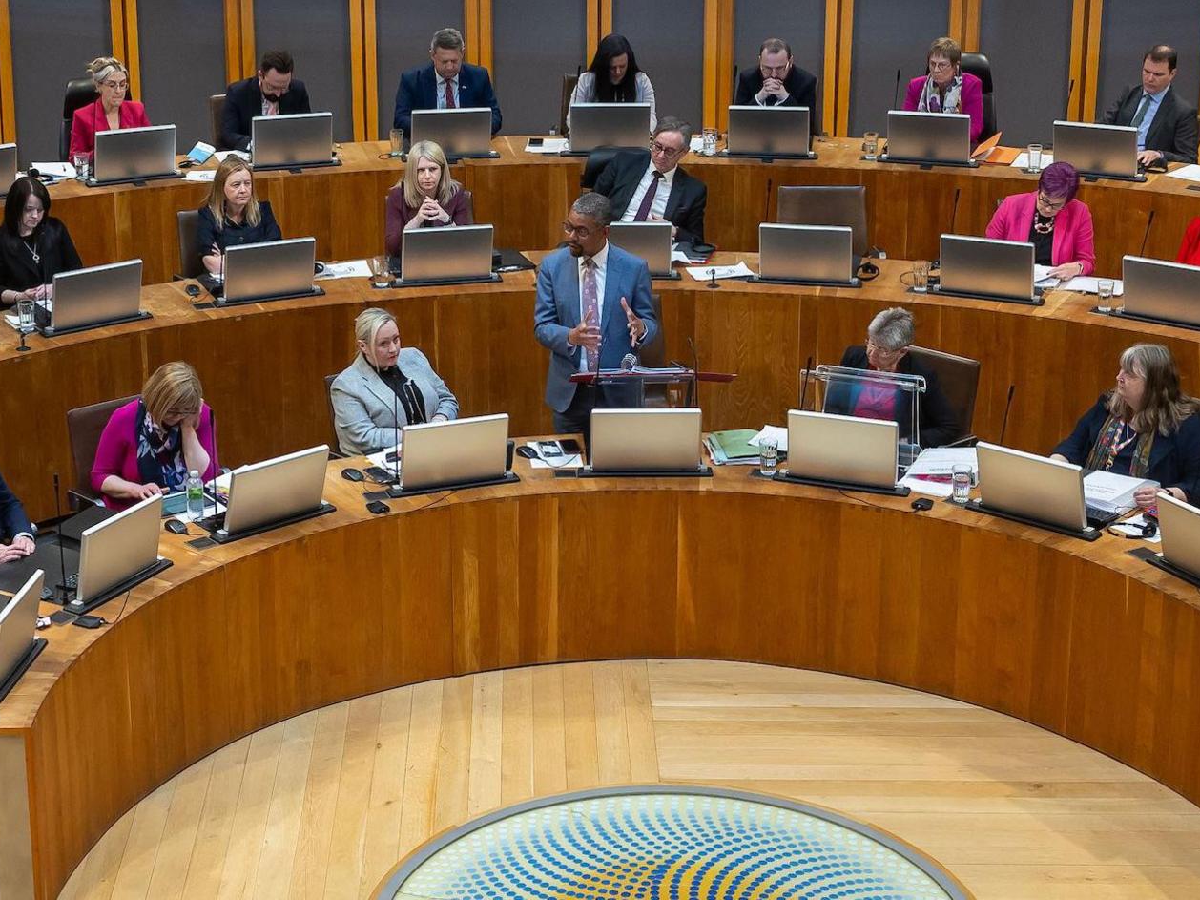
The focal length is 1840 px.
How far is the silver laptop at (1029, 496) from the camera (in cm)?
564.8
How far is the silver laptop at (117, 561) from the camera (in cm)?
509.4
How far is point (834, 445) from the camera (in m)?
5.926
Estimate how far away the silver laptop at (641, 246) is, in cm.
771.1
